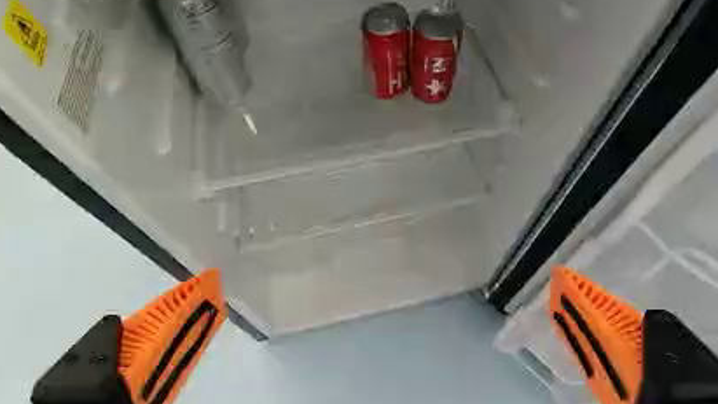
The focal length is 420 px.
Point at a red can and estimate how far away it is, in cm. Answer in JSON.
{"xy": [386, 28], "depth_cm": 45.8}
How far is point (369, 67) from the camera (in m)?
0.50
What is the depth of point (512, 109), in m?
0.52
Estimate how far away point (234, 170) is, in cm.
45.2
